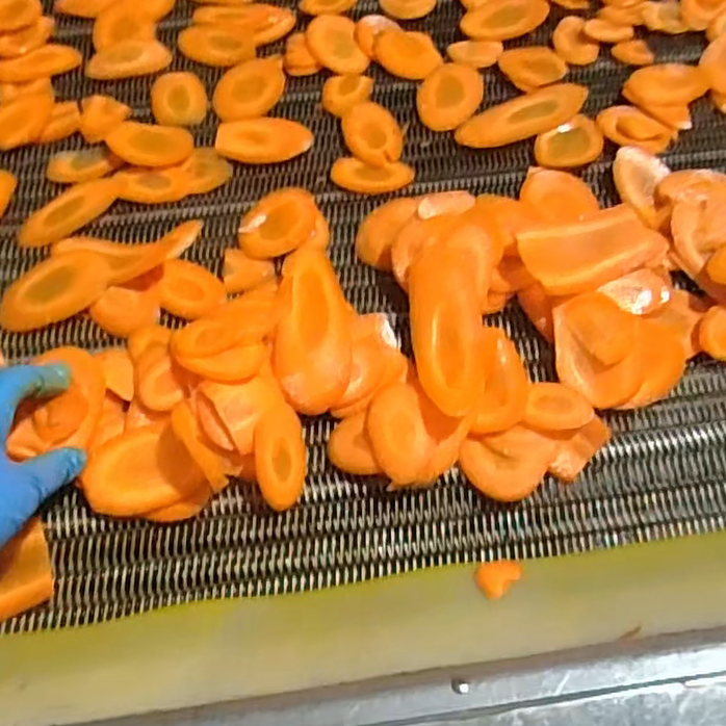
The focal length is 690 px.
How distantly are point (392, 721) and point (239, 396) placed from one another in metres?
0.195

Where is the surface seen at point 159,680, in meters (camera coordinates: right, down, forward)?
(-0.099, 0.155, 0.336)

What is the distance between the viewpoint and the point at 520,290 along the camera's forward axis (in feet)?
1.563

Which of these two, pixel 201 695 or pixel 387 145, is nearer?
pixel 201 695

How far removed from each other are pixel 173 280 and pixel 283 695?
0.281 meters

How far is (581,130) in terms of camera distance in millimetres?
554

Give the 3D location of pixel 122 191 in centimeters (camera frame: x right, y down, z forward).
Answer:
(-18.1, -12.9, 51.9)

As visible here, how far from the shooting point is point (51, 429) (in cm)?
41.1

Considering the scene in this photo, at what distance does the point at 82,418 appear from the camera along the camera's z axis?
42.2 centimetres

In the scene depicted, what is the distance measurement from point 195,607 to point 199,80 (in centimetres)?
43.4

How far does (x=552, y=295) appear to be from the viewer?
46.3 cm

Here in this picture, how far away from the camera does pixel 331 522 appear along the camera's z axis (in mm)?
421

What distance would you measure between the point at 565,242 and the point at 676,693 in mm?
281

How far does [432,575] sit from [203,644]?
123 mm

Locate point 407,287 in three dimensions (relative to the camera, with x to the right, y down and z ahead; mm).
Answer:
(30, -52, 471)

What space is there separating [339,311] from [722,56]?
1.384 ft

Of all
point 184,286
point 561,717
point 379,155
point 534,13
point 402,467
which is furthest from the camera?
point 534,13

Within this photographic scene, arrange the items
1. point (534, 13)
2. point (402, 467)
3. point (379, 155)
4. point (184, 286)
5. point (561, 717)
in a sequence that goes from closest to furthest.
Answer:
point (561, 717) < point (402, 467) < point (184, 286) < point (379, 155) < point (534, 13)

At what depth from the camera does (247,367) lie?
420 mm

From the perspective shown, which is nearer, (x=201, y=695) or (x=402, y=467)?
(x=201, y=695)

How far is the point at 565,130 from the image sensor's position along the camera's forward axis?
1.829ft

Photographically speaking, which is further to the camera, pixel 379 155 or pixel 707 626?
pixel 379 155

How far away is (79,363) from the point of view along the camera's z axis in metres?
0.437
